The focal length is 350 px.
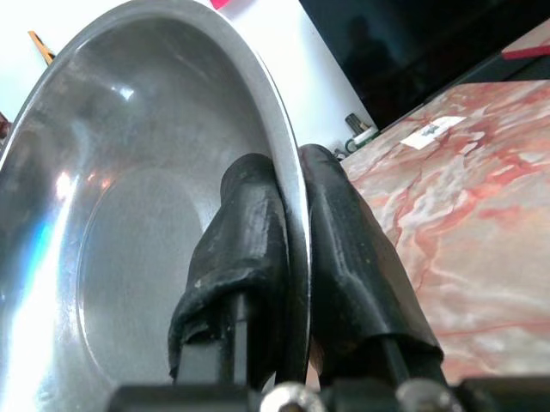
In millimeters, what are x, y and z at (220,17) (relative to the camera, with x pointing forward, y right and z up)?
(92, -14, 49)

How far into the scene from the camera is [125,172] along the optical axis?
16.1 cm

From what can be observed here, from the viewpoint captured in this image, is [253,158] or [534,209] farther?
[534,209]

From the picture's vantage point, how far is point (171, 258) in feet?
0.435

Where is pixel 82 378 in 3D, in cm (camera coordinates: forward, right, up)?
(15.2, -8.5, -7.8)

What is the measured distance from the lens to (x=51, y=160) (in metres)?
0.172

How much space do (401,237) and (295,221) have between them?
0.422 meters

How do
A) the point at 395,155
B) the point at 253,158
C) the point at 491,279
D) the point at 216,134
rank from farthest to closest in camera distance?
the point at 395,155
the point at 491,279
the point at 216,134
the point at 253,158

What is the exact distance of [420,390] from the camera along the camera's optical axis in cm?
5.6

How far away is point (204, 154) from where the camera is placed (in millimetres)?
127

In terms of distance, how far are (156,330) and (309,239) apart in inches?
3.77

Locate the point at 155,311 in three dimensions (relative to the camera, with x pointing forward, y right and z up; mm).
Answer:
(135, -46, -43)

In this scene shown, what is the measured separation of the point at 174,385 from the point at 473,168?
0.538 m

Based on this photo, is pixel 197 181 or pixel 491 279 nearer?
pixel 197 181

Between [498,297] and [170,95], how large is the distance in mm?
294

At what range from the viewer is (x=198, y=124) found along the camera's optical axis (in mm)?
127

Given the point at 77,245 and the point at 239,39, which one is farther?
the point at 77,245

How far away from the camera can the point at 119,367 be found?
5.65 inches

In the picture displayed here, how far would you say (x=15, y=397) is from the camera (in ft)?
0.507

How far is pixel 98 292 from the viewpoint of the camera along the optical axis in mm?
160

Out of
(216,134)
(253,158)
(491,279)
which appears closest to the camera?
(253,158)

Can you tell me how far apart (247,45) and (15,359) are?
17.7 cm

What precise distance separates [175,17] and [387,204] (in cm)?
51.7
